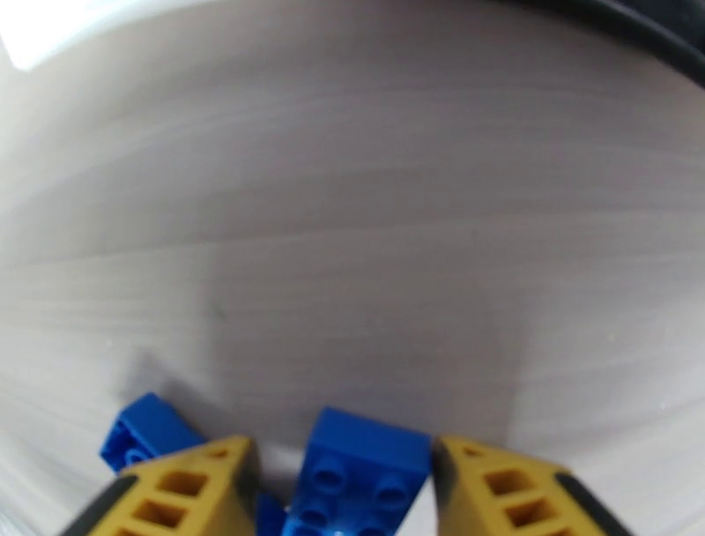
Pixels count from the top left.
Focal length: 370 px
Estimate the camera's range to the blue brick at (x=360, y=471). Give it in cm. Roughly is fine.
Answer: Approx. 8 centimetres.
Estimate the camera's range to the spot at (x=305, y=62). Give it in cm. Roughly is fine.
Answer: Approx. 9 centimetres.
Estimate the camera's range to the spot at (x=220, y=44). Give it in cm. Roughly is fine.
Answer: Approx. 9 centimetres.
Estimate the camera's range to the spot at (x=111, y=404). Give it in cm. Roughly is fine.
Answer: Approx. 12 centimetres.
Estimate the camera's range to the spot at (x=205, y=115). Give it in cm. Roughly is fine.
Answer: Approx. 9 centimetres.
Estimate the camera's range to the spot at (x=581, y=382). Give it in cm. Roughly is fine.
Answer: Approx. 9 centimetres.
